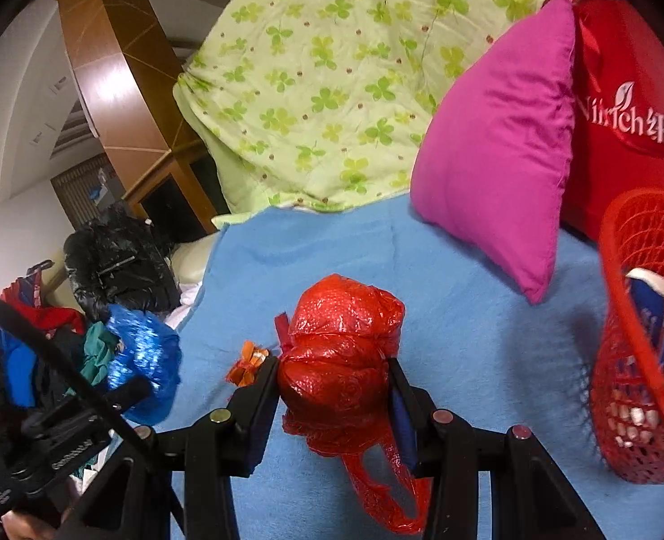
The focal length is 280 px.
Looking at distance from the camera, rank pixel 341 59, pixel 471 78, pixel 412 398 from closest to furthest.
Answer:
pixel 412 398 → pixel 471 78 → pixel 341 59

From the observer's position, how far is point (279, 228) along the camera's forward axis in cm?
70.4

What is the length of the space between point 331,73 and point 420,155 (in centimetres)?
62.4

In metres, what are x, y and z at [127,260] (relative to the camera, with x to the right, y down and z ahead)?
(-0.707, -0.046, 0.769)

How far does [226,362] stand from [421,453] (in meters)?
0.403

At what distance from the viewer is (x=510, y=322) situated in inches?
9.77

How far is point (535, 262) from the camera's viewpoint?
0.241 meters

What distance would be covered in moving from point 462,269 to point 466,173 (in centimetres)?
12.6

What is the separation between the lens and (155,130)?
83.5cm

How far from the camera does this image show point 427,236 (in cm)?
44.3

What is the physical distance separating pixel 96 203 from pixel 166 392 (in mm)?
4879

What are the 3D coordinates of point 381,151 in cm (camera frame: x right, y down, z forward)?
(15.6, -37.7, 81.8)

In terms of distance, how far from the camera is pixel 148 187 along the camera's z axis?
0.970 meters

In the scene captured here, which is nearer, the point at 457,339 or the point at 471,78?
the point at 457,339

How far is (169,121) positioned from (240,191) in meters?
0.460

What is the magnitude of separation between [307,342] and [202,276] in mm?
788

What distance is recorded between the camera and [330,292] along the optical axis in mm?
113

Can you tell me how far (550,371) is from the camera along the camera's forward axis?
182mm

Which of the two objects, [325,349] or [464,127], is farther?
[464,127]

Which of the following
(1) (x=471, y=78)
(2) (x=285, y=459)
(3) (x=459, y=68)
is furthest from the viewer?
(3) (x=459, y=68)

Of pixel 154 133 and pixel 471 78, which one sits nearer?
pixel 471 78

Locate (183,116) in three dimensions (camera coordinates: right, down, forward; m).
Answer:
(-0.651, -0.694, 0.963)

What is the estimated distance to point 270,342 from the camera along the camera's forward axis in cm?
39.9
